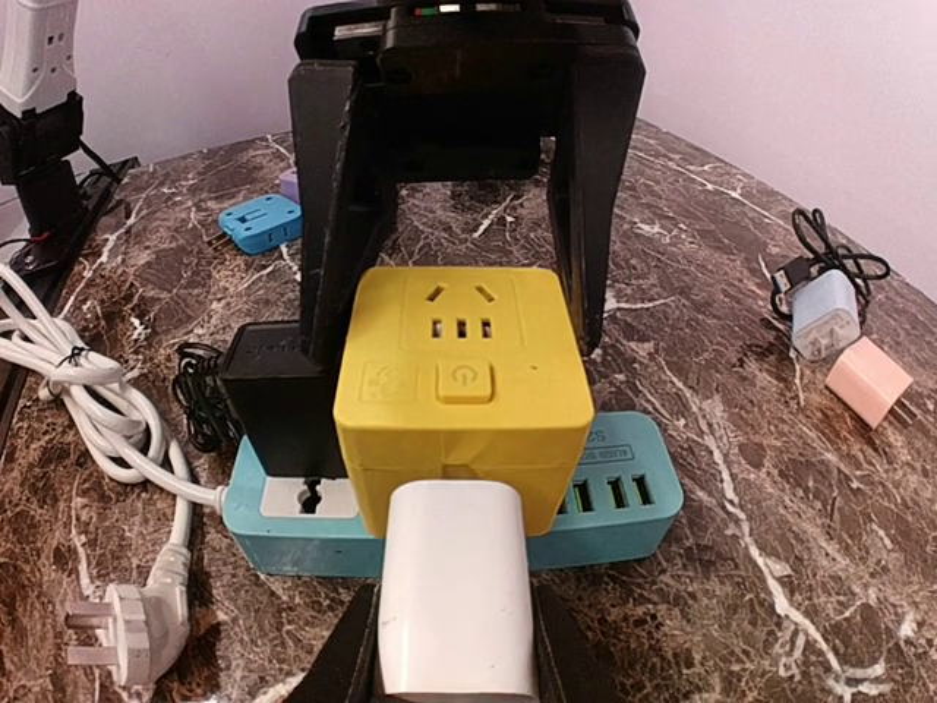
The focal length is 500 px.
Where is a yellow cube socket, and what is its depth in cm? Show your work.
Pixel: (463, 384)
Opposite edges: (336, 402), (590, 402)
Apparent size = 590 - 336 = 254 px
Real size: about 5.7 cm
Distance = focal length * real size / apparent size = 500 * 5.7 / 254 = 11.2 cm
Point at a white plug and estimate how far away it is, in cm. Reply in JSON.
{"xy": [141, 623], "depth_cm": 11.8}
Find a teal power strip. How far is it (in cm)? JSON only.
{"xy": [622, 504], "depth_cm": 15.6}
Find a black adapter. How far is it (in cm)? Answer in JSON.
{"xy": [281, 396], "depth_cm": 13.6}
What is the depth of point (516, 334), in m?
0.126
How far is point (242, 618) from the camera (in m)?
0.151
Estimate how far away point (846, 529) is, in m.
0.170
